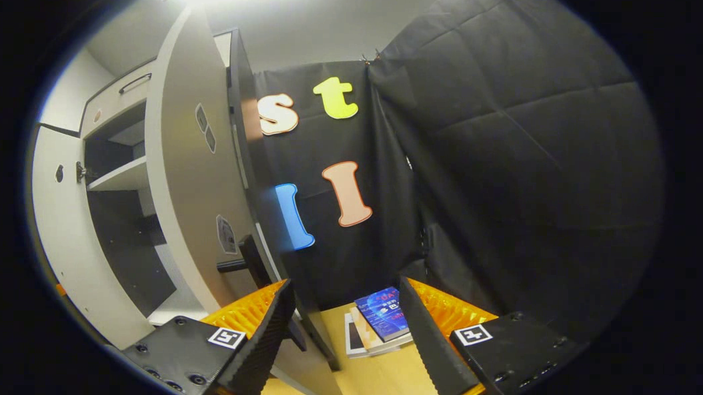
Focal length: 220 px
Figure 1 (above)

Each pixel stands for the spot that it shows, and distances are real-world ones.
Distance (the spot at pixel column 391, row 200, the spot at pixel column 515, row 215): 0.604 m.
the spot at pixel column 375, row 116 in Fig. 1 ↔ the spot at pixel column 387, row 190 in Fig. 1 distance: 0.437 m.
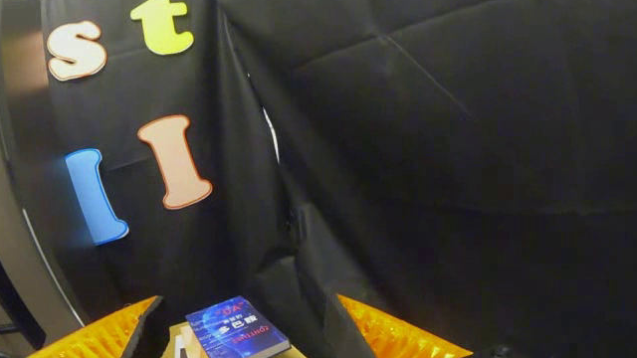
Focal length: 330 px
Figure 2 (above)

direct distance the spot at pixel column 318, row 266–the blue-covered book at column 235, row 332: 0.430 m.
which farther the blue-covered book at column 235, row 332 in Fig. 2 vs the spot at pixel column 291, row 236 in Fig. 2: The spot at pixel column 291, row 236 in Fig. 2.
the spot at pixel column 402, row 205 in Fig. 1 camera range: 1.000 m.
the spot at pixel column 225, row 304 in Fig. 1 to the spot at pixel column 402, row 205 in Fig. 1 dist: 0.947 m.
